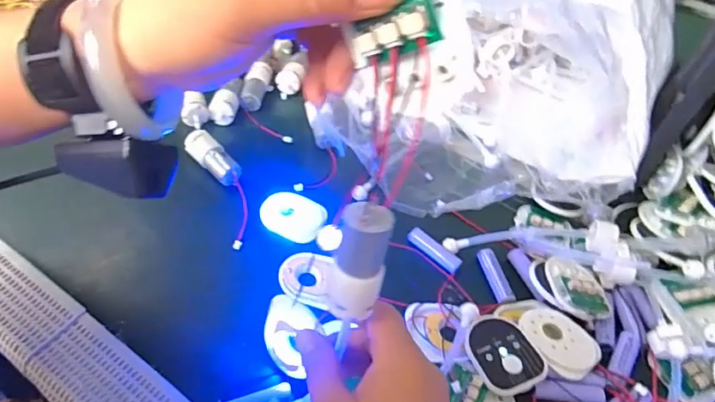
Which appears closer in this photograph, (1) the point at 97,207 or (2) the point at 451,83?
(2) the point at 451,83

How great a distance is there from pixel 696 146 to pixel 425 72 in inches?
15.48

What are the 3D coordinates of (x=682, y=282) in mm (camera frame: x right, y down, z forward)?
(255, 66, 428)

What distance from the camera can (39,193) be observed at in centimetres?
46.7

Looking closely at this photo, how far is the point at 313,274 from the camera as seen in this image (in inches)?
16.08

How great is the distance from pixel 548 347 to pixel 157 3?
35.5cm

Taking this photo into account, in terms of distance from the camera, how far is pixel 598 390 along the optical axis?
38.3 centimetres

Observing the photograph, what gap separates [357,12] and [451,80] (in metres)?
0.044

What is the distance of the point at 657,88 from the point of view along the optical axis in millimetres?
498

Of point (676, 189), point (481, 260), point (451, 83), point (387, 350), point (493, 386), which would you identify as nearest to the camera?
point (451, 83)

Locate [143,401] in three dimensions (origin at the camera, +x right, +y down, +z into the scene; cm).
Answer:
(-14.8, 13.8, 31.7)

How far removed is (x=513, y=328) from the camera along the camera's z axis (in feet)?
1.295

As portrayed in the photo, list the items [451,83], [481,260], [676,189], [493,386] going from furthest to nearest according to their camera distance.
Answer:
[676,189] → [481,260] → [493,386] → [451,83]

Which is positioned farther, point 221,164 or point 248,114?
point 248,114

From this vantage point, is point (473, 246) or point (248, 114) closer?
point (473, 246)

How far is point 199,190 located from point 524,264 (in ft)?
1.017

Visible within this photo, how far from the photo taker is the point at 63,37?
0.207m

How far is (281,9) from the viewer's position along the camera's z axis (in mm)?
179

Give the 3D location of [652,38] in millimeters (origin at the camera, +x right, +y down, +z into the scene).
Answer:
(265, -148, 493)

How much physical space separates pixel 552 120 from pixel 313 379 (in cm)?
40.4

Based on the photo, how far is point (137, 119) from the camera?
0.724 feet

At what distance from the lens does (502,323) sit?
1.304ft

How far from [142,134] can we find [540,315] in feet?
1.091
